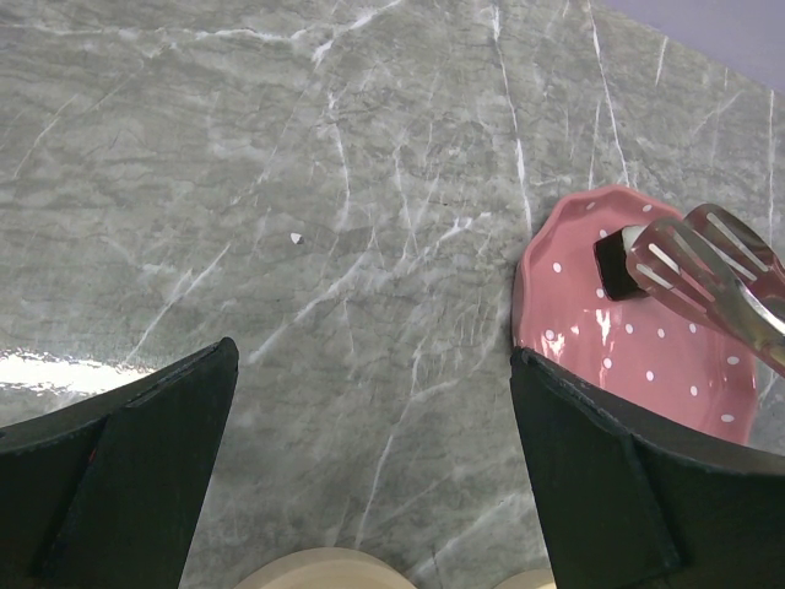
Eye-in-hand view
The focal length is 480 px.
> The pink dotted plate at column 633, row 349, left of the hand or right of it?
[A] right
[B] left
[A]
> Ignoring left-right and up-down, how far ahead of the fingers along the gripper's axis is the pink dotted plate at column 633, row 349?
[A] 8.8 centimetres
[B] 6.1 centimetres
[A]
